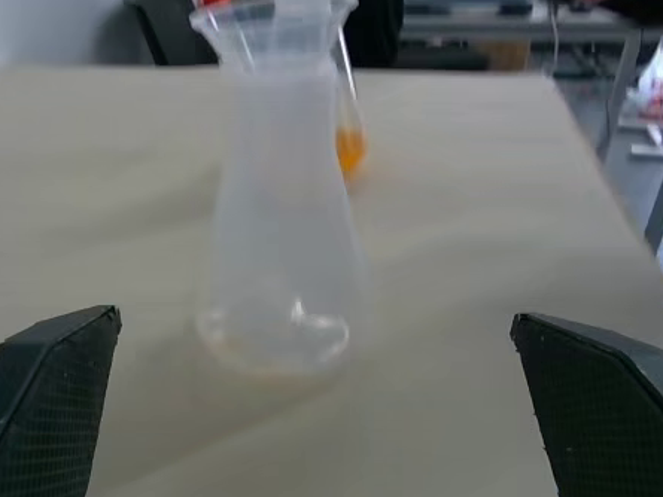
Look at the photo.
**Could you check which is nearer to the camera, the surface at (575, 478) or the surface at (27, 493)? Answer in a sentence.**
That would be the surface at (27, 493).

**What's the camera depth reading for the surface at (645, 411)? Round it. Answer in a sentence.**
The depth is 0.07 m.

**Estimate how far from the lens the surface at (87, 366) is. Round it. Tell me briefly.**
Close to 0.08 m.

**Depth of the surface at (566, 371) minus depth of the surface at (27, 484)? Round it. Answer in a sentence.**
The surface at (566, 371) sits 0.03 m further back.

